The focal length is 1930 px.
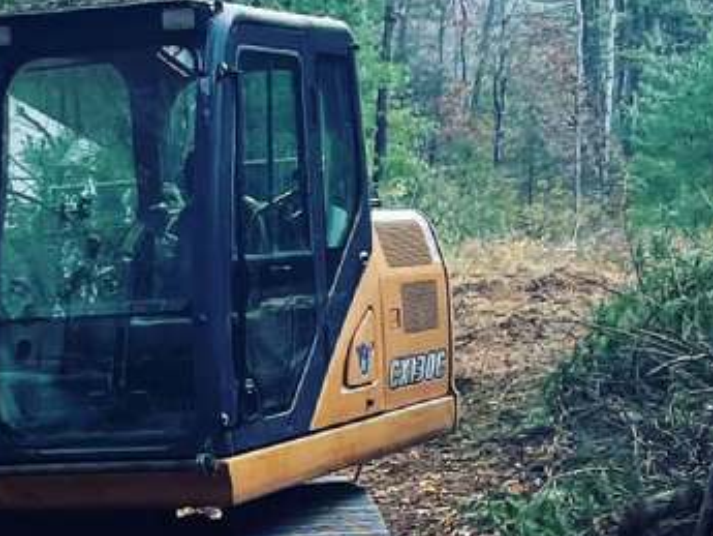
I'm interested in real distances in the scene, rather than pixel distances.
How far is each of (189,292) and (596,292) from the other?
10980 millimetres

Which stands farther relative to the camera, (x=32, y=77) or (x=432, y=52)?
(x=432, y=52)

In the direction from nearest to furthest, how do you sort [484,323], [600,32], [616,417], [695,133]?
[616,417] < [695,133] < [484,323] < [600,32]

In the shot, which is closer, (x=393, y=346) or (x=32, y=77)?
(x=32, y=77)

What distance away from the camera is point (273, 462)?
6.43 metres

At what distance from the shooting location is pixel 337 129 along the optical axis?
709cm

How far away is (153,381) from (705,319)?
3997 millimetres

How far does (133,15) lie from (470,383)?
7.72 metres

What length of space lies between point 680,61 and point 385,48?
13317 mm

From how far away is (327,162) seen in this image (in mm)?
7004

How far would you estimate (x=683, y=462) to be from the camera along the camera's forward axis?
8.65m

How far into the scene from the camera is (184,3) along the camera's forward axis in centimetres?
612

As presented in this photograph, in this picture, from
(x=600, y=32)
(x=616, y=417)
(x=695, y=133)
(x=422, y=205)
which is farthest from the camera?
(x=600, y=32)

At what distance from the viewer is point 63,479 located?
6174 mm

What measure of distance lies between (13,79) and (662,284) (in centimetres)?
508

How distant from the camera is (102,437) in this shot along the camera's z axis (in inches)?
245

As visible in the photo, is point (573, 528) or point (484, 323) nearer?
point (573, 528)

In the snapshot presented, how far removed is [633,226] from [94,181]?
7.74 m

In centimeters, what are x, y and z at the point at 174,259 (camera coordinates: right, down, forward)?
(-59, -3, 621)

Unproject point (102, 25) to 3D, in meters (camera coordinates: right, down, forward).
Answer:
(-0.83, -0.79, 6.25)

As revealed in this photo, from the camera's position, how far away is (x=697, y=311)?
9560 millimetres

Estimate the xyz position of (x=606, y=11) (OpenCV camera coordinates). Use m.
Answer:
(3.88, -3.99, 29.99)

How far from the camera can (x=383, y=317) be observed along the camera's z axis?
7316 mm
